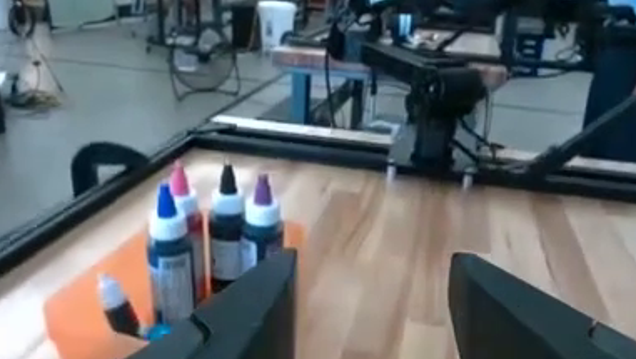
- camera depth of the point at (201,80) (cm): 432.0
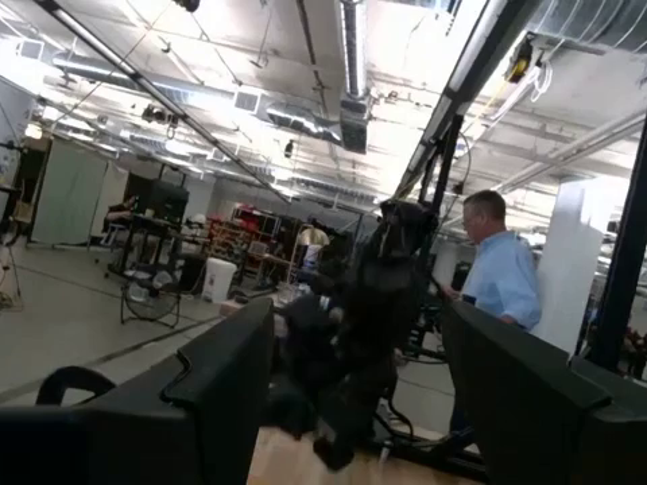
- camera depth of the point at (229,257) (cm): 525.5
